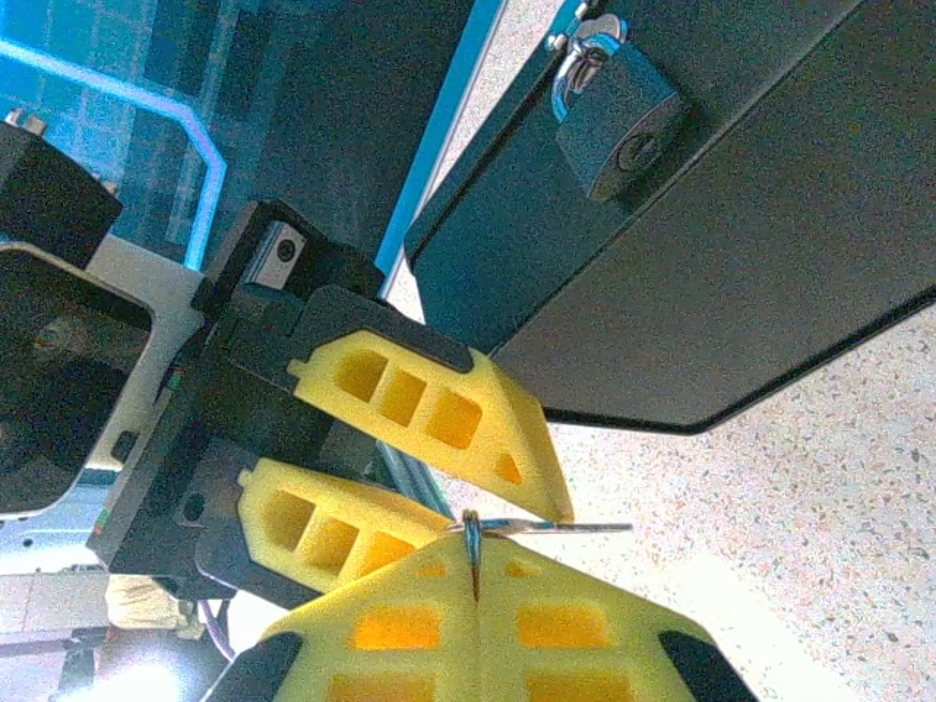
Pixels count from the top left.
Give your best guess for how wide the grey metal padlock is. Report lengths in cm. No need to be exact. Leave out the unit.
3
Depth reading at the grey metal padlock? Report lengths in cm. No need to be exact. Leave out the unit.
14
